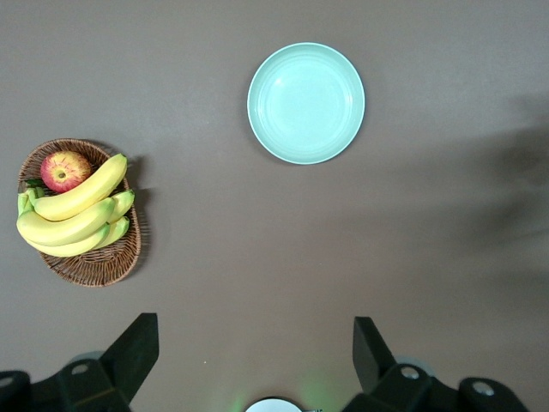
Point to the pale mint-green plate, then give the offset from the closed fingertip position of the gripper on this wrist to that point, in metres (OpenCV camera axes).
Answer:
[305,102], offset (0.060, -0.249, 0.414)

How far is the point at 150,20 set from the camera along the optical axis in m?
0.560

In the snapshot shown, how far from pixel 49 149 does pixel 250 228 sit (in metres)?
0.381

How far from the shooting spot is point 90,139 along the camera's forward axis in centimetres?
60.3

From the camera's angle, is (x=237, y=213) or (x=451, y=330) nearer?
(x=237, y=213)

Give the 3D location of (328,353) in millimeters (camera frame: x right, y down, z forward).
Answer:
(105, 297, 685)

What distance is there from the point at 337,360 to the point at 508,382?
0.362m

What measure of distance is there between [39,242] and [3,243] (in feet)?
0.588

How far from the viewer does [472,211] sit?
619 millimetres

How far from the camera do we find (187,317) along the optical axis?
26.57 inches

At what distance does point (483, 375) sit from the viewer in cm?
68.9

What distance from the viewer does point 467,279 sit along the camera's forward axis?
0.647 m

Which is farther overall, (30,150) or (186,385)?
(186,385)

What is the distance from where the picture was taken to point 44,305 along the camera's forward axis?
2.218 ft

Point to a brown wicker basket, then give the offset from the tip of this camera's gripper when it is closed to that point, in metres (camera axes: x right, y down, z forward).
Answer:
[93,265], offset (-0.347, 0.047, 0.480)

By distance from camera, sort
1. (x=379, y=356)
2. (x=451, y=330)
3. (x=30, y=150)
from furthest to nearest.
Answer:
1. (x=451, y=330)
2. (x=30, y=150)
3. (x=379, y=356)

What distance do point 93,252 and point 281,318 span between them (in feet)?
1.279

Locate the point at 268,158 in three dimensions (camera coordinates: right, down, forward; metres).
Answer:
(-0.015, -0.093, 0.605)

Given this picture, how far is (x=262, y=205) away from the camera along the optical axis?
2.043 ft
